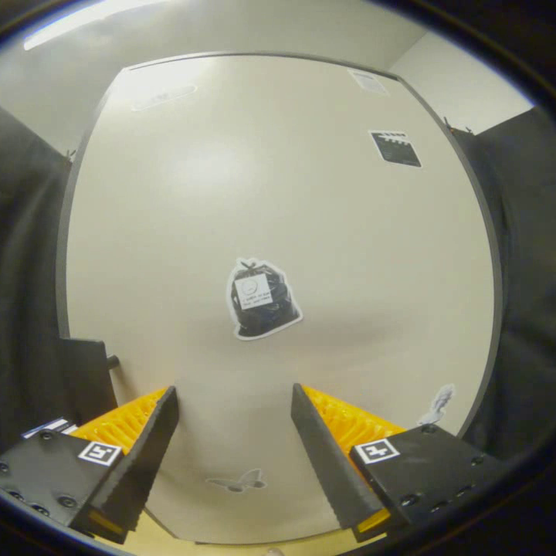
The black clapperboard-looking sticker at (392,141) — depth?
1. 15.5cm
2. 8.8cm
1
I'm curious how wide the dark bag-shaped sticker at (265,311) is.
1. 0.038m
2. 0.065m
1
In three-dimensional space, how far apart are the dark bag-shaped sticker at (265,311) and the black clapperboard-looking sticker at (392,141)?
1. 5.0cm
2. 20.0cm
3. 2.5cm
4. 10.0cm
2
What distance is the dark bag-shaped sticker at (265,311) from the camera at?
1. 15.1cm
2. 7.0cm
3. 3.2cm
1
